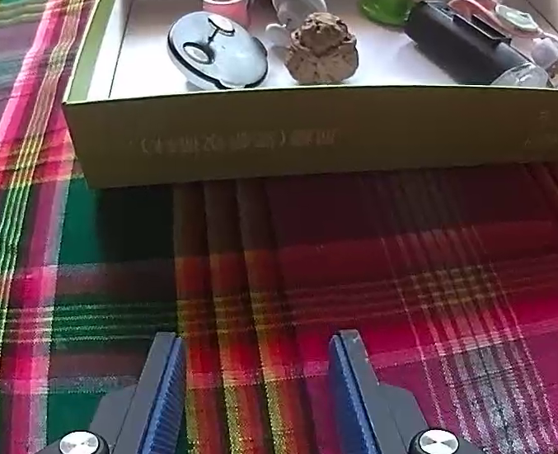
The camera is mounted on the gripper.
What is the distance between the surface at (299, 328) and the surface at (495, 251), measured point to point, in m? Just the number.

0.069

How far off is the surface at (495, 251) from whoever took this picture, in m? Just the number.

0.152

Along the viewing direction, how far away is the surface at (321, 225), in m? Just the number.

0.156

